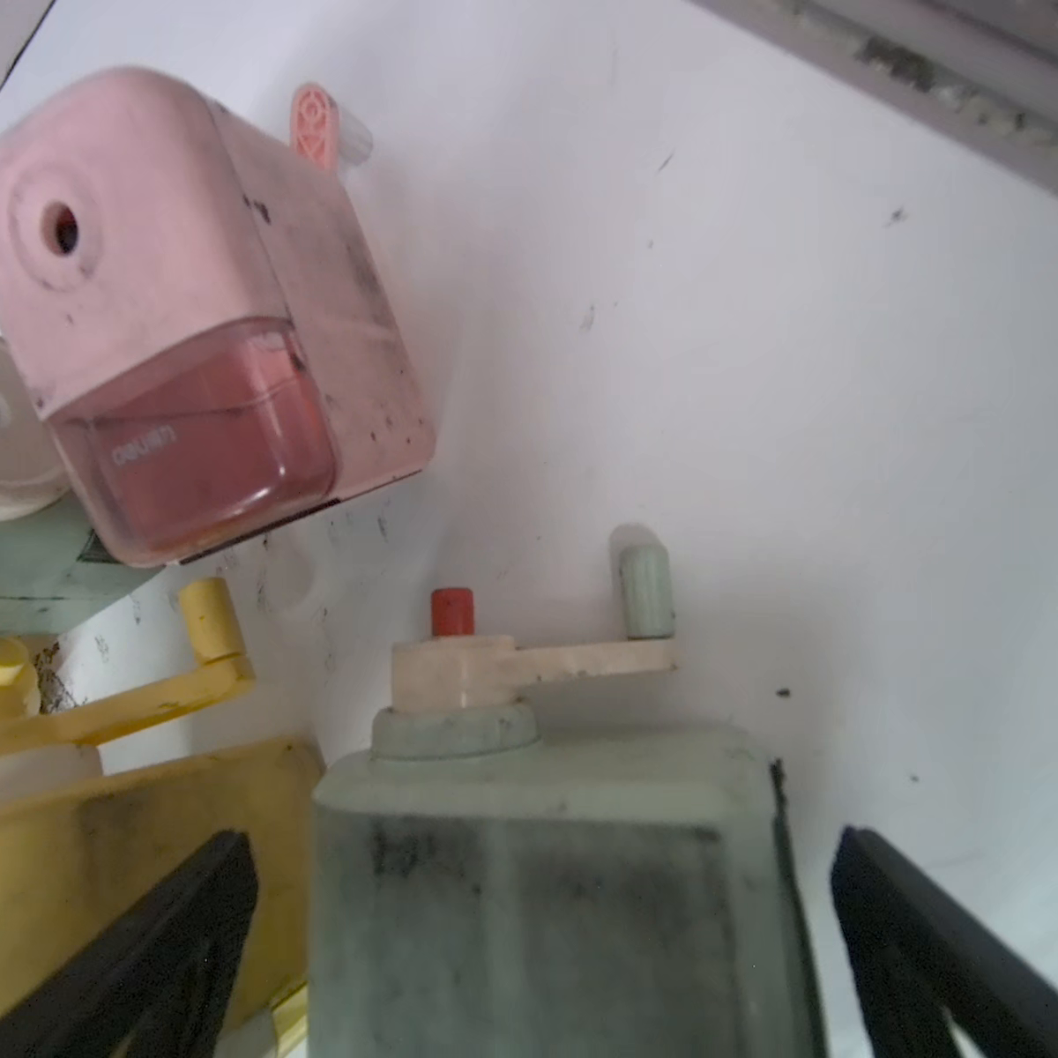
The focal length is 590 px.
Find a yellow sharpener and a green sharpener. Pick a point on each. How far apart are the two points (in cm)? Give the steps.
Yellow sharpener: at (5, 860), depth ~ 9.5 cm
Green sharpener: at (555, 942), depth ~ 8.4 cm
Gap in the image plane ~ 8.8 cm
Depth gap = 9.5 - 8.4 = 1.1 cm
Total distance = sqrt(gap in the image plane**2 + depth gap**2) = sqrt(8.8**2 + 1.1**2) = 8.9 cm
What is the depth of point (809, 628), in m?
0.130
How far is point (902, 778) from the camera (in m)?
0.121
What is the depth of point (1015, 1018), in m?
0.061
